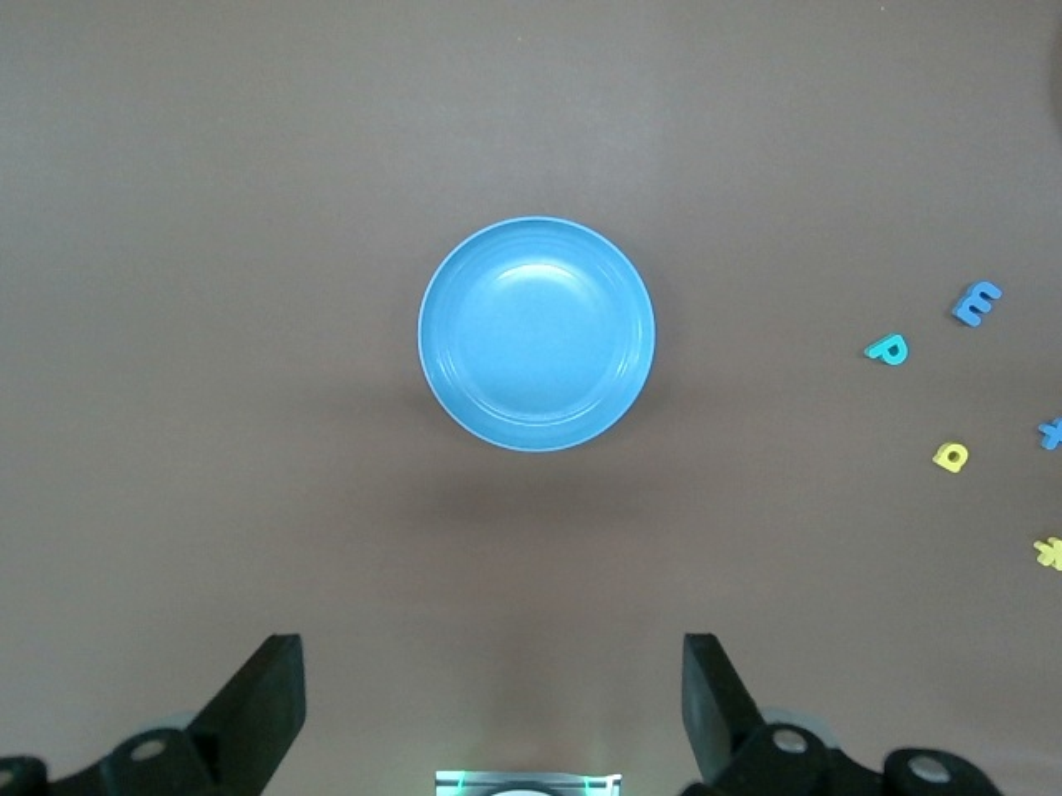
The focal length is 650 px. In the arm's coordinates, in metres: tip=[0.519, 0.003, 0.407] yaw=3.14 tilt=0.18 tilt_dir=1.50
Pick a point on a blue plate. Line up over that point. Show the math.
Blue plate: pixel (535, 332)
Spot straight below the gripper: (529, 350)
Error right in the image ≈ 0.006 m
Error up in the image ≈ 0.016 m
Image right, in the arm's axes = (cos(yaw), sin(yaw)) = (cos(3.14), sin(3.14)) = (-1.000, 0.002)
Image up, in the arm's axes = (-sin(yaw), cos(yaw)) = (-0.002, -1.000)
Move = error right × image right + error up × image up = 0.006 × (-1.000, 0.002) + 0.016 × (-0.002, -1.000) = (-0.006, -0.016) m
New position = tip + move = (0.519, 0.003) + (-0.006, -0.016) = (0.513, -0.013) m
Length of the move = √((-0.006)² + (-0.016)²) = 0.017 m
Lined up before moving (within 0.02 m)? 0.017 < 0.02, so yes
